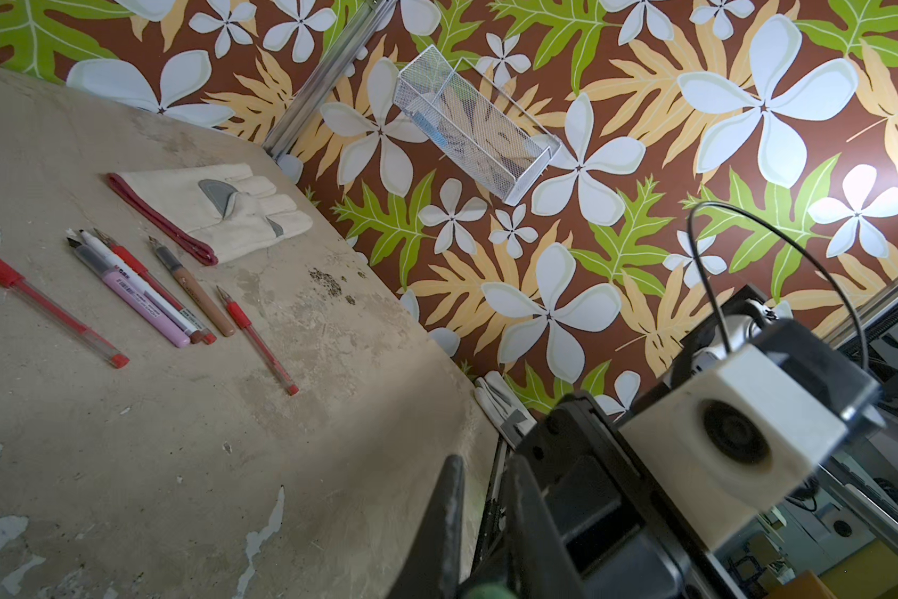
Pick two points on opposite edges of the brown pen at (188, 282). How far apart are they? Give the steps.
Physical size ≈ 12.8 cm
Edge pixels: (149, 236), (232, 334)
Size in pixels = √((232 − 149)² + (334 − 236)²) = 128 px
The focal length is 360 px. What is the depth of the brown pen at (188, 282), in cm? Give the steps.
Distance = focal length × physical size / size in pixels = 360 × 12.8 / 128 = 36.0 cm
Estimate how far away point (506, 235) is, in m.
0.724
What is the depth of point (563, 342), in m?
0.726
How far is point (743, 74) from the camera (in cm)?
61.7
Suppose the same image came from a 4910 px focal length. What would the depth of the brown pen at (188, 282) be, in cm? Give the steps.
Distance = focal length × physical size / size in pixels = 4910 × 12.8 / 128 = 491.0 cm
